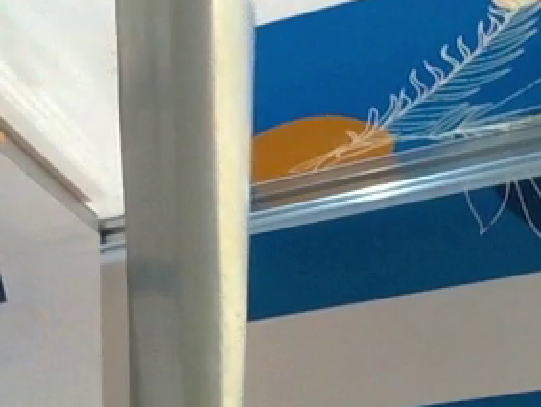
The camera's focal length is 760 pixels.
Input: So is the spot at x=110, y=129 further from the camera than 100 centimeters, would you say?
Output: no
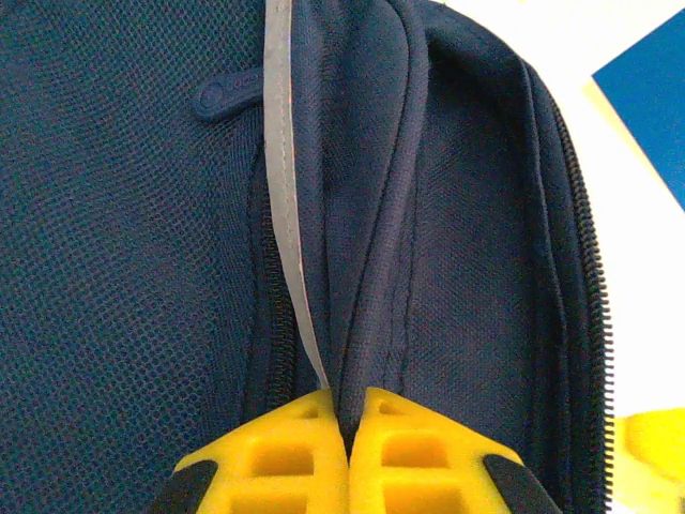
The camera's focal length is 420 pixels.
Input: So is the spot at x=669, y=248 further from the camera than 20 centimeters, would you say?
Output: yes
